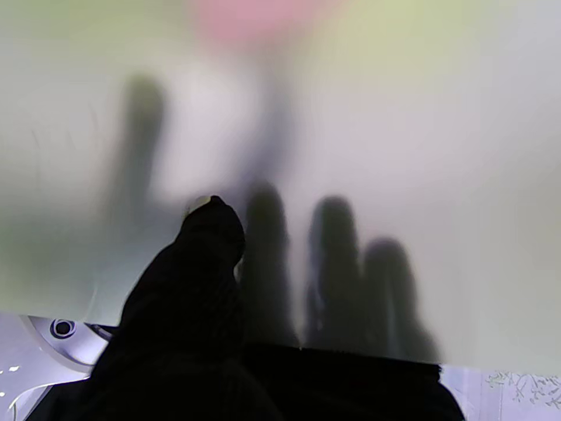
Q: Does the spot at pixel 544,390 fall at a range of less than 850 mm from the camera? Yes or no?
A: yes
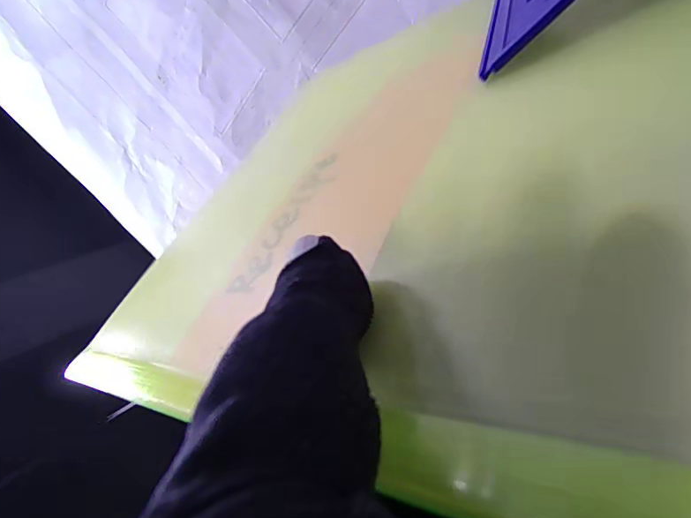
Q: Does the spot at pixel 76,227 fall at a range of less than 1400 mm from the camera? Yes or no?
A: no
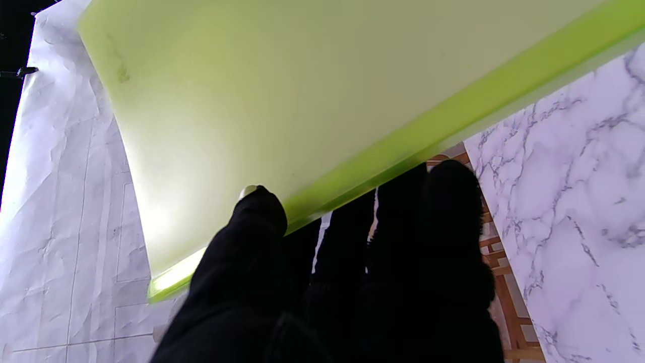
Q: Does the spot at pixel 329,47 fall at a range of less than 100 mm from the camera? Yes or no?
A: no
